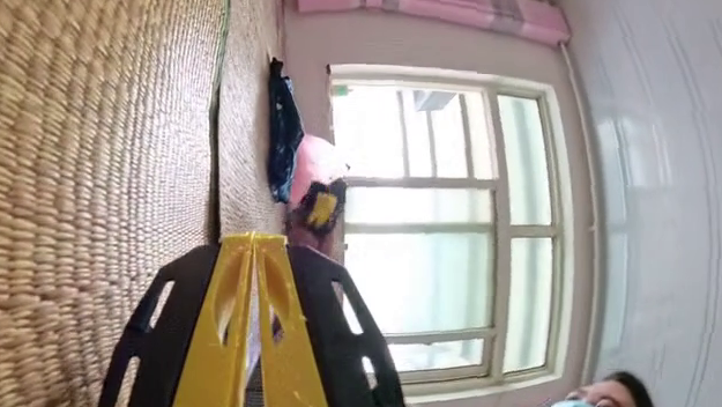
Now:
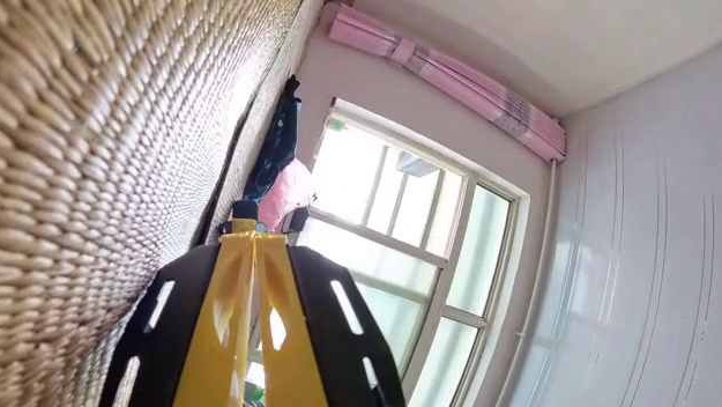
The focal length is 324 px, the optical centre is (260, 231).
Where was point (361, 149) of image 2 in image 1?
[375, 104]
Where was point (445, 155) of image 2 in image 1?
[456, 78]
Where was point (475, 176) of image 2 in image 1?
[492, 87]
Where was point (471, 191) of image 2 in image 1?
[495, 103]
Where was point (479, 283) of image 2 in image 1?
[538, 192]
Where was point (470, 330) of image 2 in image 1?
[545, 241]
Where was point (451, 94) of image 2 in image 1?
[437, 17]
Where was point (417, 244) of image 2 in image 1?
[465, 175]
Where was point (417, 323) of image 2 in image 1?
[490, 253]
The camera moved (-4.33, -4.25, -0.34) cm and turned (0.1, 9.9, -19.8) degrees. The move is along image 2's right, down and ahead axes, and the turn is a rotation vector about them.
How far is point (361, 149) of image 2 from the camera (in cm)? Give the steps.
In image 1: (375, 104)
Lens distortion: too large to triangulate
Depth ≈ 214.5 cm
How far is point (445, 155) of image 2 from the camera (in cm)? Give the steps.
In image 1: (456, 78)
Lens distortion: too large to triangulate
Depth ≈ 212.9 cm
